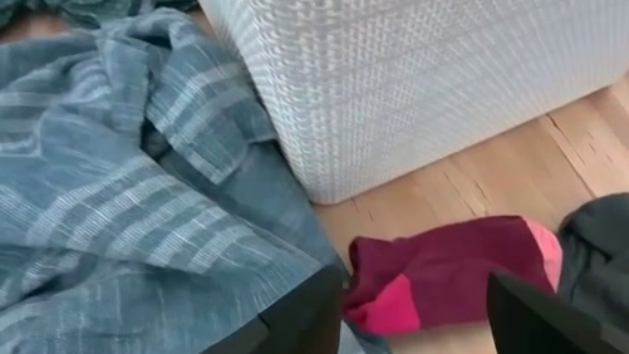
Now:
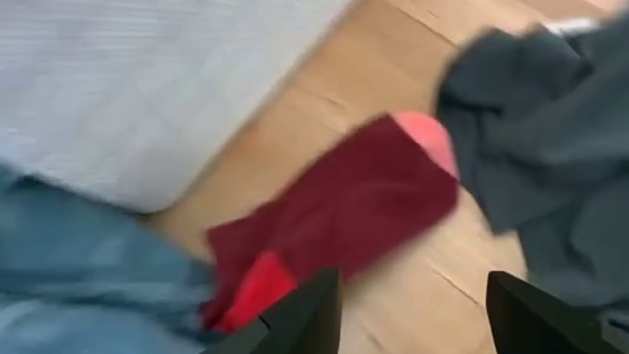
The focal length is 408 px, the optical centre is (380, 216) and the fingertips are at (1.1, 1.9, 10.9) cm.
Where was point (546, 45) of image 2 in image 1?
out of view
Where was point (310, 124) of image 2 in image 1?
[456, 197]
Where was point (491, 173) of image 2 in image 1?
[584, 299]
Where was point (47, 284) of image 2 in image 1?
[251, 222]
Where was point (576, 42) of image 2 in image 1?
out of view
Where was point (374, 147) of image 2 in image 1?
[502, 237]
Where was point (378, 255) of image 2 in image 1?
[480, 319]
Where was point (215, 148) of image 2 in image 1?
[383, 180]
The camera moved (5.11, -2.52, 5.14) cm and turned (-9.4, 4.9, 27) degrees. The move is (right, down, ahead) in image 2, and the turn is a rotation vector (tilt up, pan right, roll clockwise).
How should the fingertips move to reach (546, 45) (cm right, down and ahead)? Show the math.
In image 1: out of view, so can't triangulate
Estimated depth ≈ 22.2 cm
Right of the camera ≈ 9.2 cm
Down from the camera ≈ -9.4 cm
Offset = (right, down, depth) - fingertips = (9.2, -9.4, 22.2) - (1.1, 1.9, 10.9) = (8.1, -11.3, 11.3) cm
Would closing now pinch that exact spot? no
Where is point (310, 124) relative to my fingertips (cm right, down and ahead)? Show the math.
In image 1: (456, 197)
Lens distortion: small
Without the rotation = (456, 197) rotated by (9.4, -4.9, -27) degrees = (390, 107)
Disparity in x = 390 - 310 = 80 px
Pixels from centre = 390 - 380 = 10 px
Depth = (focal length * move right - pixels from centre * move ahead) / disparity = (408 * 5.11 - 10 * 5.14) / 80 = (2084.88 - 51.4) / 80 = 2033.48 / 80 = 25.4 cm
Right of the camera = (x - centre x) * depth / focal length = (310 - 380) * 25.4 / 408 = -4.4 cm
Down from the camera = (y - centre y) * depth / focal length = (124 - 216) * 25.4 / 408 = -5.7 cm
Offset = (right, down, depth) - fingertips = (-4.4, -5.7, 25.4) - (1.1, 1.9, 10.9) = (-5.5, -7.6, 14.5) cm
Would closing now pinch that exact spot? no
